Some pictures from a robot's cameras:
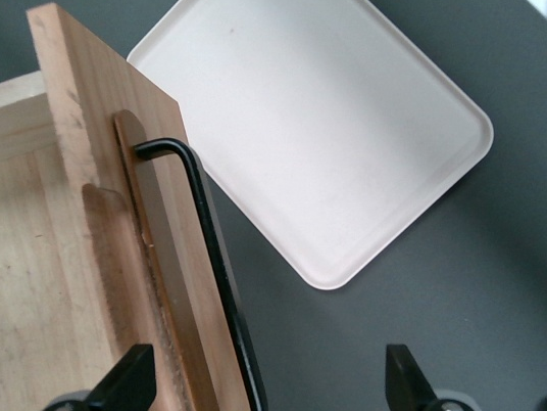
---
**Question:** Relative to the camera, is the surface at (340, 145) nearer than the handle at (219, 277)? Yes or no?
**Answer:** no

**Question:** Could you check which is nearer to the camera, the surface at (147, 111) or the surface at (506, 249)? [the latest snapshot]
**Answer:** the surface at (147, 111)

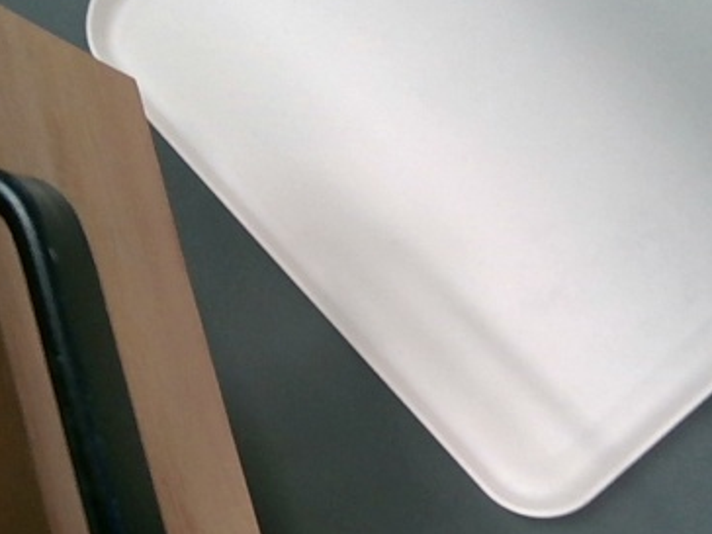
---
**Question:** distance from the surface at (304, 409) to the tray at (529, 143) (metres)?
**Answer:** 0.18 m

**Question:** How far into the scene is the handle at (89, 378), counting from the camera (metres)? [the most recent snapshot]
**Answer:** 0.13 m

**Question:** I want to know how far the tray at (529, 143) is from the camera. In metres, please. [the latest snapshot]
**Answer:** 0.37 m

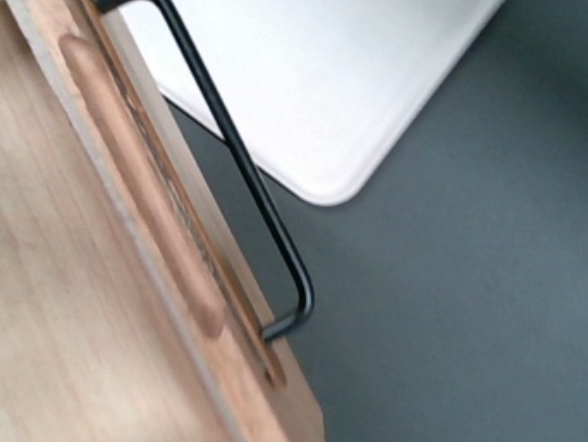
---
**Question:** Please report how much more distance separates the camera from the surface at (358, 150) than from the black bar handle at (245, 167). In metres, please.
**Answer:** 0.26 m

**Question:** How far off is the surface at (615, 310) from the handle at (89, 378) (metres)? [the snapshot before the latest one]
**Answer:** 0.28 m

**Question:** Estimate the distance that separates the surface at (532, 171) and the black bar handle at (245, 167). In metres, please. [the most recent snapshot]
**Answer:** 0.34 m

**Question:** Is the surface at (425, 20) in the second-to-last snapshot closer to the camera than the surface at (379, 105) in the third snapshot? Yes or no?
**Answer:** yes

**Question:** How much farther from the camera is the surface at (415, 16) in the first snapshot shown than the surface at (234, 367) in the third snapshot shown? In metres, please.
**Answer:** 0.19 m

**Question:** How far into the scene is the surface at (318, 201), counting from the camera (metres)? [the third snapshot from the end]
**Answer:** 0.46 m

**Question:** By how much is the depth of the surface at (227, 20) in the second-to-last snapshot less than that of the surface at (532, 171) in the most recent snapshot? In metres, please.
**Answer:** 0.12 m

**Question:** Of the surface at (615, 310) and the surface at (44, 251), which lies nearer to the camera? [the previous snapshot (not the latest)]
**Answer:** the surface at (44, 251)

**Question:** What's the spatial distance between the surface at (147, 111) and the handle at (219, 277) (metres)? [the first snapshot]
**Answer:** 0.12 m

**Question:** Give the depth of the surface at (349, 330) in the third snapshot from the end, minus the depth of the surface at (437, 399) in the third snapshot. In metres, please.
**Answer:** -0.11 m

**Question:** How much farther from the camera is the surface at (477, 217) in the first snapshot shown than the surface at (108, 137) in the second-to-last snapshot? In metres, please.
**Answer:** 0.20 m

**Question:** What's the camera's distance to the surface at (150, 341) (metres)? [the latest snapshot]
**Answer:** 0.35 m

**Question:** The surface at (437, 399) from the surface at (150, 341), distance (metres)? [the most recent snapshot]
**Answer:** 0.30 m

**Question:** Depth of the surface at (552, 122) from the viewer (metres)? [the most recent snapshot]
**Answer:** 0.54 m

